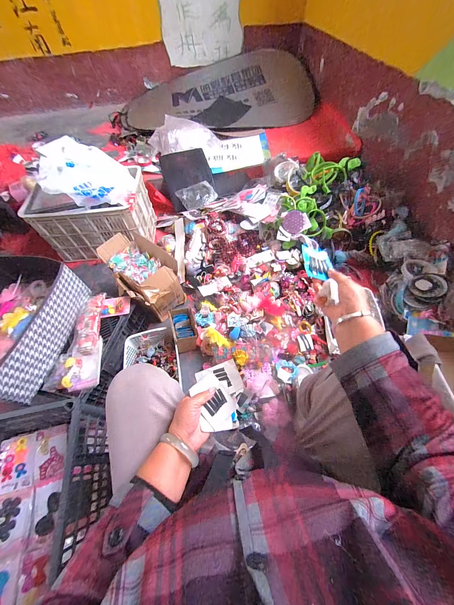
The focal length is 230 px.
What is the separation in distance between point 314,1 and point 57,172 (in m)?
2.156

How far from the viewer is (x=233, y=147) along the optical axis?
1503 mm

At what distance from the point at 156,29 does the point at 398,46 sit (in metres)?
1.655

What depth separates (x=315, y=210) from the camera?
105.8cm

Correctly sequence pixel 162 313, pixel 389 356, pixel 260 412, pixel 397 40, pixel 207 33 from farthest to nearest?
pixel 207 33, pixel 397 40, pixel 162 313, pixel 260 412, pixel 389 356

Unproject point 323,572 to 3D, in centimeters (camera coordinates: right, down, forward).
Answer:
(7.6, 21.1, 17.7)

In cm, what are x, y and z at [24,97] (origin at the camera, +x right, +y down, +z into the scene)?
(-158.8, -161.3, 177.8)

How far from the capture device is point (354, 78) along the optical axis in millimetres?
1550

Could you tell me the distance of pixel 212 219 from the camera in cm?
119.9

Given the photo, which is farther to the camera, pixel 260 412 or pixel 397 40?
pixel 397 40

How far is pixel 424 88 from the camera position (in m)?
1.021

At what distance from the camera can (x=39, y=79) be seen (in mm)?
1723

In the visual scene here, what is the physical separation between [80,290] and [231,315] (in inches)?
22.33

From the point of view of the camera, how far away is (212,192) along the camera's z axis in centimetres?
130.9

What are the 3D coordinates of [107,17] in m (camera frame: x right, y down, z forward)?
(-0.835, -1.994, 1.580)

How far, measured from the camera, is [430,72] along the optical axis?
0.983 metres

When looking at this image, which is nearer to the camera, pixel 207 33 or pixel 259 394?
pixel 259 394

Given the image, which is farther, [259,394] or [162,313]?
[162,313]

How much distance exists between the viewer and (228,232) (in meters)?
1.162

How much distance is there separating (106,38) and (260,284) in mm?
2229

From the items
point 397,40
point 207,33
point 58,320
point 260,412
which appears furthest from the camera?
point 207,33

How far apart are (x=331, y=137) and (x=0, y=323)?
76.24 inches

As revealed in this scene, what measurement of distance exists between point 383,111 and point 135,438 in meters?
1.848
